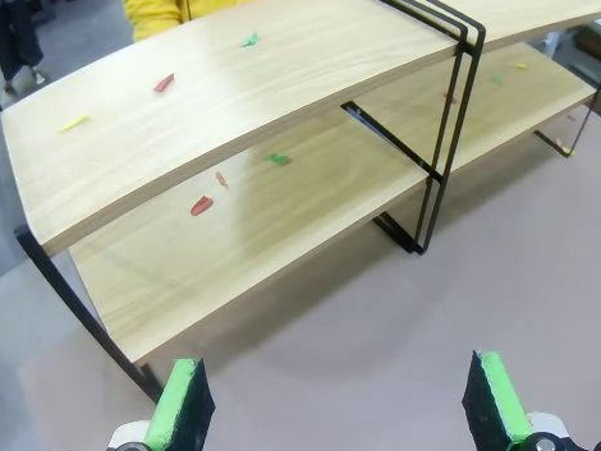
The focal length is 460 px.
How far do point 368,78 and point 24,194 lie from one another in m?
0.28

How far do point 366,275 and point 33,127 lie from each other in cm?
46.2

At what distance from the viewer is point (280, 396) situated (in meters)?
0.54

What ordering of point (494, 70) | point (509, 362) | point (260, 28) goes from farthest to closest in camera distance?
1. point (494, 70)
2. point (509, 362)
3. point (260, 28)

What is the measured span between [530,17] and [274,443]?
576 millimetres

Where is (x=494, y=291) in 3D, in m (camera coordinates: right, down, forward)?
(0.274, 0.093, 0.613)

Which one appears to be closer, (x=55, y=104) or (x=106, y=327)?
(x=55, y=104)

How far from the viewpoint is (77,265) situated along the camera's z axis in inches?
18.75

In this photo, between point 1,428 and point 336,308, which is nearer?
point 336,308

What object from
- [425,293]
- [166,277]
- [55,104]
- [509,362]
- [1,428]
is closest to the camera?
[55,104]

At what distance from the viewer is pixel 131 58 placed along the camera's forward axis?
0.40 m

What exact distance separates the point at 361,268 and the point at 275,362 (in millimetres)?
181

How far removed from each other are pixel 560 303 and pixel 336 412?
14.25 inches

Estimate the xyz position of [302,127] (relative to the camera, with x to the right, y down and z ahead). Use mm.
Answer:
(2, -129, 600)

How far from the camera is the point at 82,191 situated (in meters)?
0.29

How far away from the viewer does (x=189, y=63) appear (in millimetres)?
383

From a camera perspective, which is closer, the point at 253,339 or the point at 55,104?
the point at 55,104

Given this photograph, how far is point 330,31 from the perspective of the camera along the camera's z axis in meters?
0.41

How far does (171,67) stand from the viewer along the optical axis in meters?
0.38

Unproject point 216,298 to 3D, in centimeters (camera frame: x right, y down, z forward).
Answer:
(-8.2, 7.0, 44.4)

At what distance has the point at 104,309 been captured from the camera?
1.439ft

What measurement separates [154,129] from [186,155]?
4.3 cm

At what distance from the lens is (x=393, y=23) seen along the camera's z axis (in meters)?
0.42
